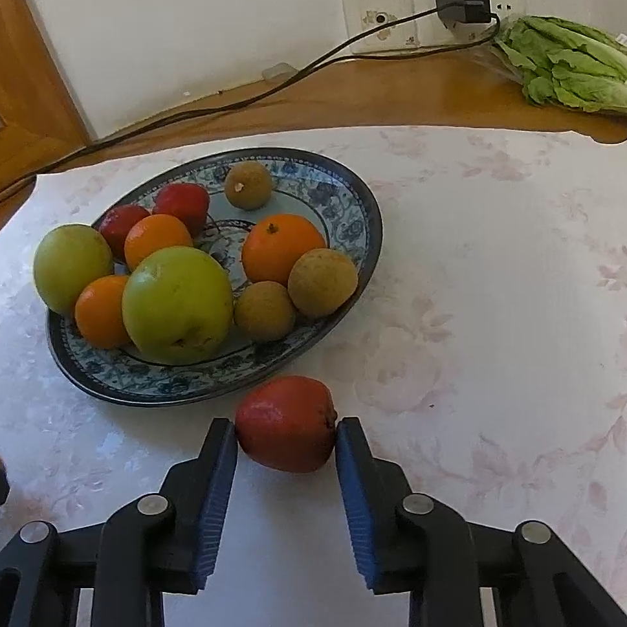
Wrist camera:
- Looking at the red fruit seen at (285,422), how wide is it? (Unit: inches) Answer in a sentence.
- The real width of the red fruit seen at (285,422) is roughly 1.2 inches.
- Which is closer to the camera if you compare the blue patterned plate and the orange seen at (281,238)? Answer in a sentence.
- Comparing the blue patterned plate and the orange seen at (281,238), the smaller distance from the camera belongs to the orange.
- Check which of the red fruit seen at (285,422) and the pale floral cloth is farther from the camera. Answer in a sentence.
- As for the red fruit seen at (285,422) and the pale floral cloth, the farther away is the pale floral cloth.
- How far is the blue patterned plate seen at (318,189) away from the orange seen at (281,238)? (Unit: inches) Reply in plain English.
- Straight-line distance, the blue patterned plate seen at (318,189) to the orange seen at (281,238): 2.8 inches.
